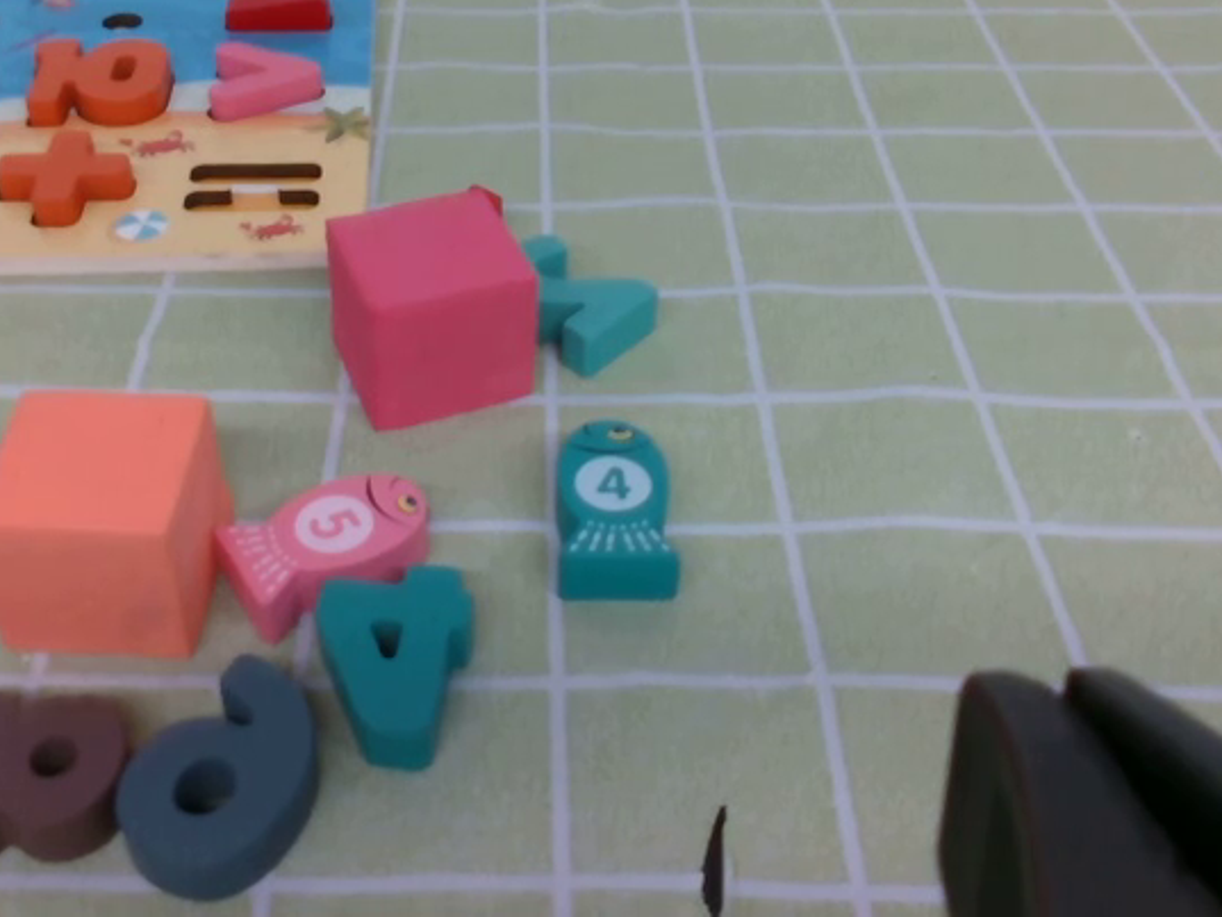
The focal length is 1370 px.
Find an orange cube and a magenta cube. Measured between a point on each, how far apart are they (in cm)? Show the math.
Orange cube: at (101, 501), depth ≈ 24.0 cm
Magenta cube: at (433, 281), depth ≈ 28.8 cm
Gap across the image ≈ 7.0 cm
Depth gap = 28.8 - 24.0 = 4.8 cm
Distance = sqrt(gap across the image^2 + depth gap^2) = sqrt(7.0^2 + 4.8^2) = 8.5 cm
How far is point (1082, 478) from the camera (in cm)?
29.9
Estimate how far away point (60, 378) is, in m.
0.320
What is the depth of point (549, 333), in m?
0.327
